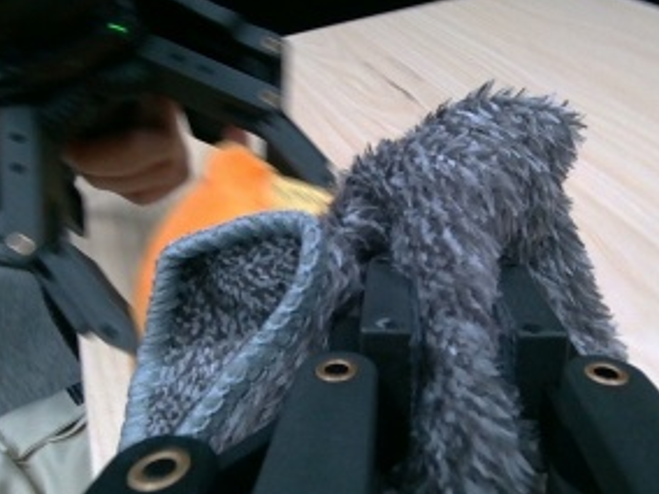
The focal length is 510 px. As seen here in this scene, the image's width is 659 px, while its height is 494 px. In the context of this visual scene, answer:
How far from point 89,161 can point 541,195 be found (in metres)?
0.17

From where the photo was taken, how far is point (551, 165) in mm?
89

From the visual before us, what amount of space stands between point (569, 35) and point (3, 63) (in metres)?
0.48

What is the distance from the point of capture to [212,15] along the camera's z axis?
183 millimetres

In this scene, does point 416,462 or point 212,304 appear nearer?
point 416,462

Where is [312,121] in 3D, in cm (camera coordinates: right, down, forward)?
(-1.2, -9.8, 40.0)

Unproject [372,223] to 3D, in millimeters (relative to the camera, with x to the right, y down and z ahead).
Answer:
(8, -4, 92)

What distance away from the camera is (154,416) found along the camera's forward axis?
0.10 meters

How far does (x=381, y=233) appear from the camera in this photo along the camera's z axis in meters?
0.09

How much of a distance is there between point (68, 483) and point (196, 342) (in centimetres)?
26.5

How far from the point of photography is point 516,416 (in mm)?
69

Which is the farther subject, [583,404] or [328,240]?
[328,240]

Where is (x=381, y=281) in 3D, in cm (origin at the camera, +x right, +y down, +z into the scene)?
(0.9, 0.6, 8.3)

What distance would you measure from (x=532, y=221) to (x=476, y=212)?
0.01 m

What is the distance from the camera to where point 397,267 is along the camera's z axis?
0.09m

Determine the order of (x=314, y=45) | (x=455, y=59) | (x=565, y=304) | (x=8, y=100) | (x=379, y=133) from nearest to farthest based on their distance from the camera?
(x=565, y=304) < (x=8, y=100) < (x=379, y=133) < (x=455, y=59) < (x=314, y=45)

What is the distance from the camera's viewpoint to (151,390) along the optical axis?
10.1 cm

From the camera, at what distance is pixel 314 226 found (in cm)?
9.6

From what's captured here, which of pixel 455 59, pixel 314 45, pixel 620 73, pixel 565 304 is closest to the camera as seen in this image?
pixel 565 304

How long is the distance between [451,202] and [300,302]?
3.1 cm

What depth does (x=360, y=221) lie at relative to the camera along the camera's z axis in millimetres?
94

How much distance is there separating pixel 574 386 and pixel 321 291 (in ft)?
0.14

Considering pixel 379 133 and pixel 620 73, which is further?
pixel 620 73
